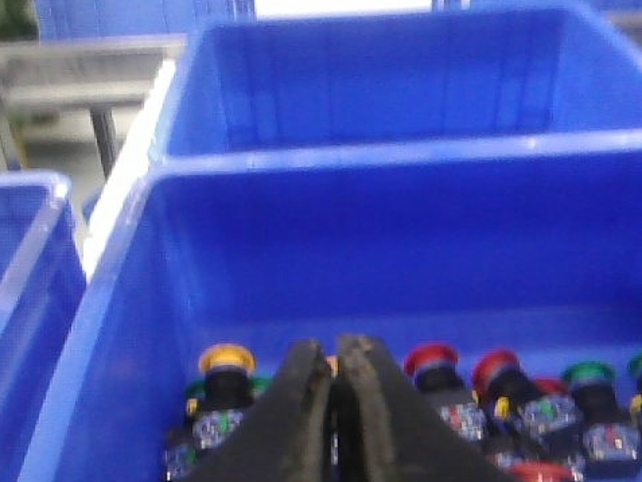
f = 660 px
distance from camera to pixel (471,388) (cm) = 47.9
depth order pixel (557,275) vs pixel (291,392) - farther = pixel (557,275)
pixel (395,85) camera range (cm) = 77.6
pixel (151,16) depth (cm) = 143.9
pixel (564,396) distance from lens (cm) = 46.3
estimated depth of pixel (128,237) (cm) = 41.2
